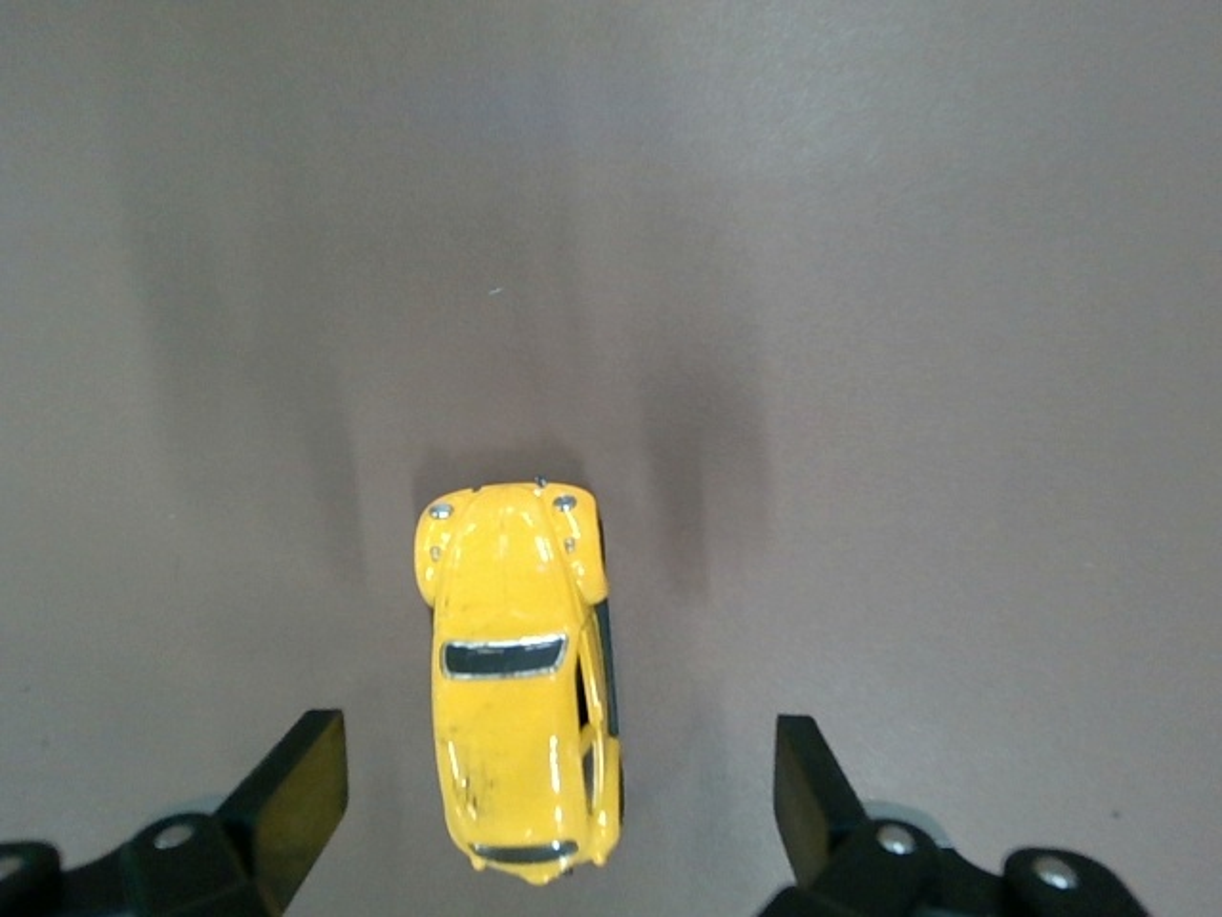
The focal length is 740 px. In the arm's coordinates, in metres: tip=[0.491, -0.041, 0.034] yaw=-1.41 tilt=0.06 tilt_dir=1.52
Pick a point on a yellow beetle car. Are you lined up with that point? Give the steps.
Yellow beetle car: at (510, 572)
Where the gripper would land: (569, 719)
Offset right in the image ≈ -0.014 m
Offset up in the image ≈ 0.033 m
Image right, in the arm's axes = (cos(yaw), sin(yaw)) = (cos(-1.41), sin(-1.41)) = (0.160, -0.987)
Image up, in the arm's axes = (-sin(yaw), cos(yaw)) = (0.987, 0.160)
Move = offset right × image right + offset up × image up = -0.014 × (0.160, -0.987) + 0.033 × (0.987, 0.160) = (0.030, 0.019) m
Target = tip + move = (0.491, -0.041) + (0.030, 0.019) = (0.521, -0.022) m
Length of the move = √(0.030² + 0.019²) = 0.036 m
Lined up (within 0.02 m)? 0.036 ≥ 0.02, so no
